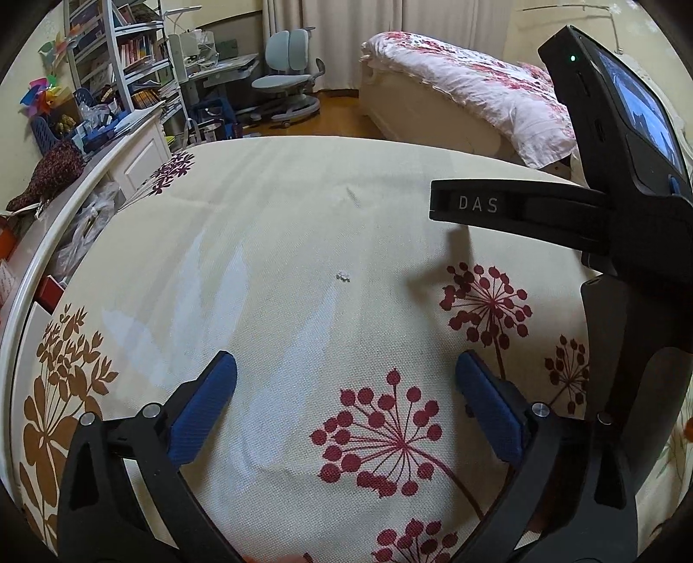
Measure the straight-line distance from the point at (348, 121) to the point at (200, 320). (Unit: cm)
It's about 203.4cm.

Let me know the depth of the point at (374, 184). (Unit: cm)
Close to 18.7cm.

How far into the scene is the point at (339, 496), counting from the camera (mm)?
It's about 77mm away.

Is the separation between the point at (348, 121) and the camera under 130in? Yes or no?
yes

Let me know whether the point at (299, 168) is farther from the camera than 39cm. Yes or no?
no

